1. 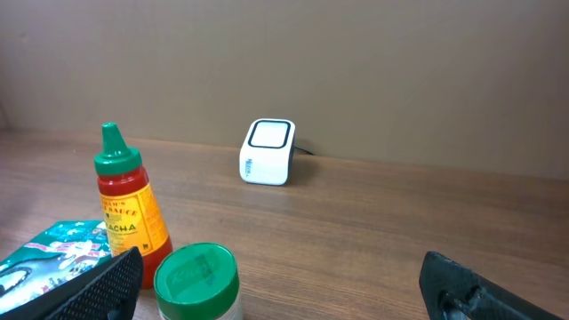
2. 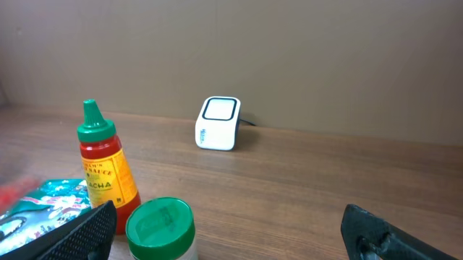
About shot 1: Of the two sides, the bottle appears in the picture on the left.
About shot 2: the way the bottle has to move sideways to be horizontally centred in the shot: right.
